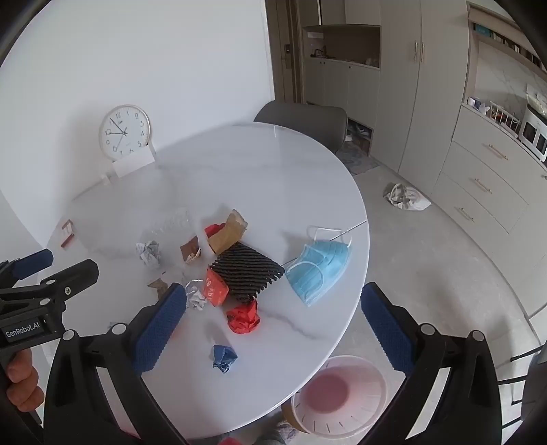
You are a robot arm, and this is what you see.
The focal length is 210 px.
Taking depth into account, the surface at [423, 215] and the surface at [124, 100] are 2.064 m apart.
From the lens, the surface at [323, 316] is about 0.333 m away.
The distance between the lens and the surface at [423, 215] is 1.412 m.
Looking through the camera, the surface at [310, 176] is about 0.593 m away.
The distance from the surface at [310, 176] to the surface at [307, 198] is 0.096 m.
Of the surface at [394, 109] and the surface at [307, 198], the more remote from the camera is the surface at [394, 109].
